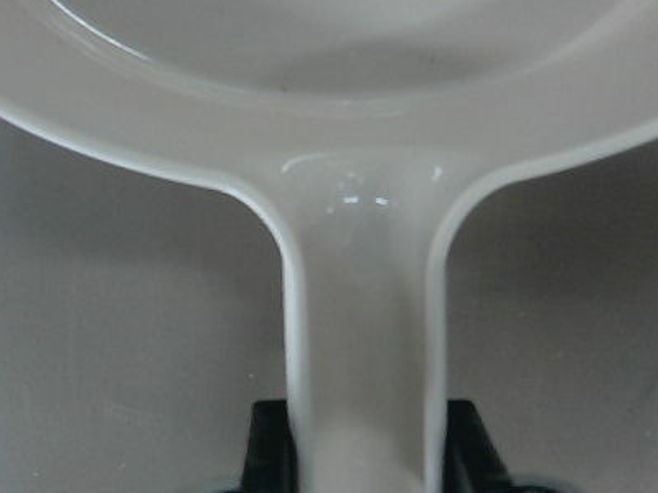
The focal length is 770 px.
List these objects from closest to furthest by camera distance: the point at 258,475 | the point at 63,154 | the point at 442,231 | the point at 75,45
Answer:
1. the point at 258,475
2. the point at 442,231
3. the point at 75,45
4. the point at 63,154

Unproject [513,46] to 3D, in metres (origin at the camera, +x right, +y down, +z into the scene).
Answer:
(0.046, -0.050, 0.194)

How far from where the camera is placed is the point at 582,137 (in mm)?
143

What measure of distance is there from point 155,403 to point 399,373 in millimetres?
100

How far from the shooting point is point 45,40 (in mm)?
178

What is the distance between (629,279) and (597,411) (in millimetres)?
41

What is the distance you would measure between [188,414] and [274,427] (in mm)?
93

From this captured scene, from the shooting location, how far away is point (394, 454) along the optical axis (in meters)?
0.15

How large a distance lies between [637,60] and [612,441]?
0.12 m

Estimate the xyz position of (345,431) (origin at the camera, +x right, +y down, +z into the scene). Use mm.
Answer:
(3, 37, 155)

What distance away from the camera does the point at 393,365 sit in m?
0.15

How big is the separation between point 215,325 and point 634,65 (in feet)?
0.42

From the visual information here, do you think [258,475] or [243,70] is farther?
[243,70]

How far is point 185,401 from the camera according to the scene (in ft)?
0.74

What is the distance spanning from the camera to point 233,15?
192mm

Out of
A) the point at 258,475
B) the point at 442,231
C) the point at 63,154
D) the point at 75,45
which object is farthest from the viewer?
the point at 63,154

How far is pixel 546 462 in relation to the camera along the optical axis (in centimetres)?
23.1

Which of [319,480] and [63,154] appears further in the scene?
[63,154]

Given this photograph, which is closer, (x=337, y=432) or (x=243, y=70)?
(x=337, y=432)

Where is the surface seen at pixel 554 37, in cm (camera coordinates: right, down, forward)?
(5.6, -5.2, 19.2)

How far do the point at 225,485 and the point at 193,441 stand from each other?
0.383 feet

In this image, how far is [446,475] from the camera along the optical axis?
0.480 feet

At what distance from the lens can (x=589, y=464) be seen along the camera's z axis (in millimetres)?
231
